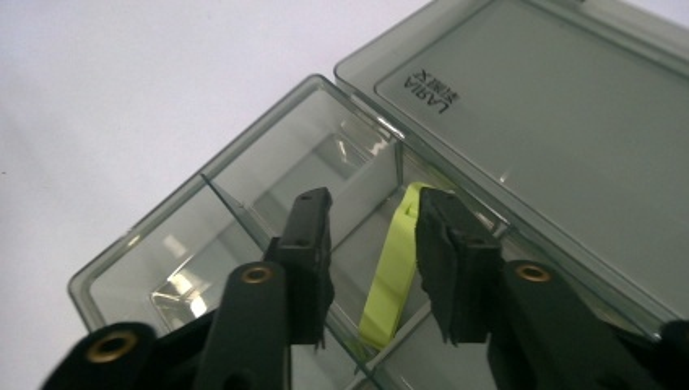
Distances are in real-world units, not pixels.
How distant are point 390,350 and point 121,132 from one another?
198 mm

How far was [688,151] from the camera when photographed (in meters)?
0.15

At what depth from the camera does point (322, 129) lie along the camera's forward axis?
0.575 feet

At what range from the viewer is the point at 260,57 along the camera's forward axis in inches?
8.58

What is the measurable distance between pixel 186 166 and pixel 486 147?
0.514 ft

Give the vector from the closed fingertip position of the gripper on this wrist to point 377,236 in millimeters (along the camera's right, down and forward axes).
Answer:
(7, 12, 48)

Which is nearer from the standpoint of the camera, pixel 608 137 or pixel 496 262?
pixel 496 262

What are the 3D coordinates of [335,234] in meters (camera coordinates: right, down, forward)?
(-0.004, 0.017, 0.153)

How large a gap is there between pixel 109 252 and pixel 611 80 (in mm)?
232

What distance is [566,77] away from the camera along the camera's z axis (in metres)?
0.17

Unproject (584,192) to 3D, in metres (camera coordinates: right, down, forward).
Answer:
(0.102, -0.001, 0.148)

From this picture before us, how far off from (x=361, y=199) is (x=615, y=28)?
0.16 metres

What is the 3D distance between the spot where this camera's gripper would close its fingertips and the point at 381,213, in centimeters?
5.2

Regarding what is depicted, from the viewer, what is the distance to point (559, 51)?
177mm

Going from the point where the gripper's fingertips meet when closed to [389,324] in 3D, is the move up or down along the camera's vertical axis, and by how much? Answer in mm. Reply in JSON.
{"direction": "down", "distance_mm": 42}

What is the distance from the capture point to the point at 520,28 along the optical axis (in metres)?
0.19

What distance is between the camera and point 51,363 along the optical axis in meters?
0.17

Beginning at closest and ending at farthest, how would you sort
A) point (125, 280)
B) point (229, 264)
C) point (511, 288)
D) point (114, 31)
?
point (511, 288) → point (125, 280) → point (229, 264) → point (114, 31)

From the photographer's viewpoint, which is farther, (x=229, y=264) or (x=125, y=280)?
(x=229, y=264)

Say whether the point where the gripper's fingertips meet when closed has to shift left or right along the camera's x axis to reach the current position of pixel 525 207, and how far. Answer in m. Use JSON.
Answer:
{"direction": "right", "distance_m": 0.068}

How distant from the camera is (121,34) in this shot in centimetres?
24.8

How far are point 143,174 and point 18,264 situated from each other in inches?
3.16

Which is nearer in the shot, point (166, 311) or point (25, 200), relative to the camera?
point (166, 311)

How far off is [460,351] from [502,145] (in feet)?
0.30

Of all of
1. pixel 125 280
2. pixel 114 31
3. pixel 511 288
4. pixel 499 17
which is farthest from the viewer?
pixel 114 31

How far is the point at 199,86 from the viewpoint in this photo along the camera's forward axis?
0.712 ft

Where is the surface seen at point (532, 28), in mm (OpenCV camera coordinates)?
(99, -88, 185)
